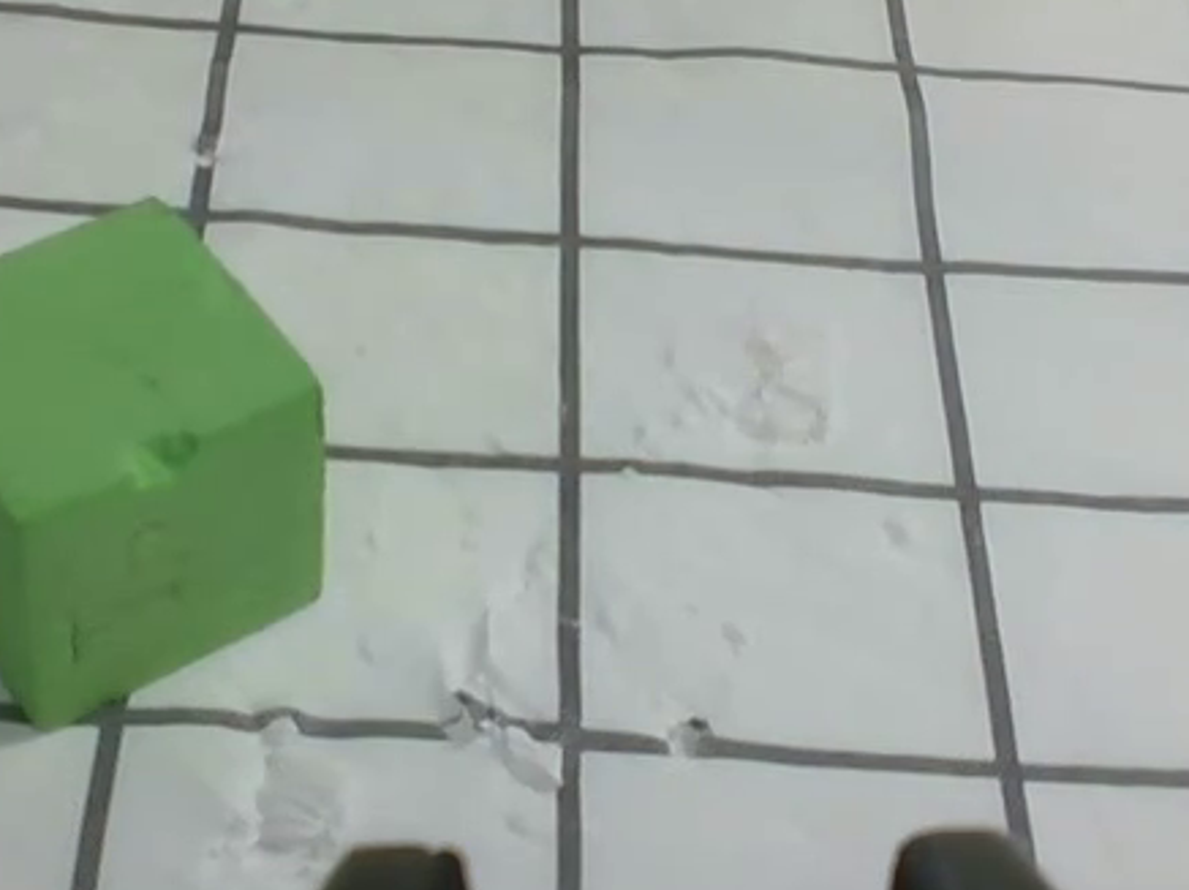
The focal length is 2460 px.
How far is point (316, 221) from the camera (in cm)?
31.4
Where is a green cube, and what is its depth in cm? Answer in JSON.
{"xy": [96, 390], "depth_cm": 24.0}
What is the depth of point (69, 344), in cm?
24.4
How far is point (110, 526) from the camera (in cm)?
23.7
